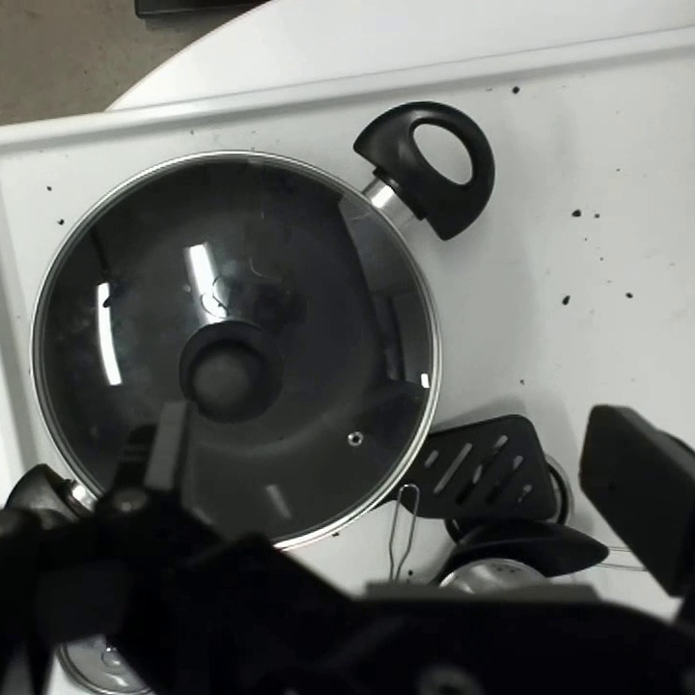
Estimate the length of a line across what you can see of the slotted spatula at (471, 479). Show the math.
Real size ≈ 10.9 cm
Edges: (400, 494), (551, 463)
Apparent size = √((551 - 400)² + (494 - 463)²) = 154 px
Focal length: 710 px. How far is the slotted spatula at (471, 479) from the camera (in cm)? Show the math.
Depth = focal length × real size / apparent size = 710 × 10.9 / 154 = 50.3 cm
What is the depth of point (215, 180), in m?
0.449
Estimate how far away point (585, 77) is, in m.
0.489
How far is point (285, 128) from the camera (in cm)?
50.1
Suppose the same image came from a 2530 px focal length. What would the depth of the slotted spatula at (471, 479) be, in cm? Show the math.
Depth = focal length × real size / apparent size = 2530 × 10.9 / 154 = 179.1 cm
